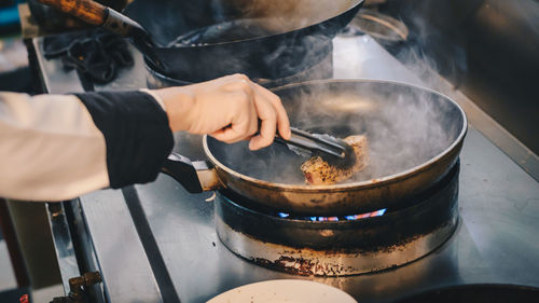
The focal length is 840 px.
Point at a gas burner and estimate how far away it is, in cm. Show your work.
Pixel: (340, 234)
Endpoints: (223, 240), (456, 223)
Size in pixels = sqrt((456 - 223)^2 + (240 - 223)^2) = 234 px
Real size: about 27.7 cm
Distance = focal length * real size / size in pixels = 840 * 27.7 / 234 = 99.4 cm
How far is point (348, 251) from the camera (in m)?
0.98
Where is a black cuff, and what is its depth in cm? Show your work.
Pixel: (130, 134)
Endpoints: (112, 92), (151, 180)
Size in pixels = sqrt((151 - 112)^2 + (180 - 92)^2) = 96 px
Real size: about 10.0 cm
Distance = focal length * real size / size in pixels = 840 * 10.0 / 96 = 87.5 cm
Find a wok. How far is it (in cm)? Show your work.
Pixel: (340, 112)
Endpoints: (163, 170), (465, 125)
Size in pixels = sqrt((465 - 163)^2 + (170 - 125)^2) = 305 px
Real size: about 40.6 cm
Distance = focal length * real size / size in pixels = 840 * 40.6 / 305 = 111.8 cm
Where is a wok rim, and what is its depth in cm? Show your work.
Pixel: (354, 184)
Endpoints: (218, 167), (466, 128)
Size in pixels = sqrt((466 - 218)^2 + (167 - 128)^2) = 251 px
Real size: about 27.8 cm
Distance = focal length * real size / size in pixels = 840 * 27.8 / 251 = 93.0 cm
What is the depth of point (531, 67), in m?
1.28
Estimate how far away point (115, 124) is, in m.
0.86
